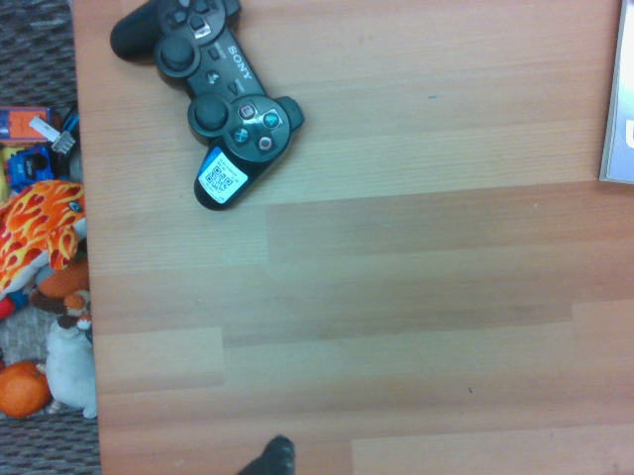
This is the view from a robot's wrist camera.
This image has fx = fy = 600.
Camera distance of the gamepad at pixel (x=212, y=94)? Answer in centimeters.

39.7

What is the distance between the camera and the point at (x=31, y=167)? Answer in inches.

33.2

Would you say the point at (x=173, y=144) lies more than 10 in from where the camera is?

Yes

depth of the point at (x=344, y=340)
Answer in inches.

17.4

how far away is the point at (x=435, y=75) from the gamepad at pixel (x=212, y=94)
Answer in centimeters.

16.4

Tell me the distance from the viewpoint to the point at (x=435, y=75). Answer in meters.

0.444

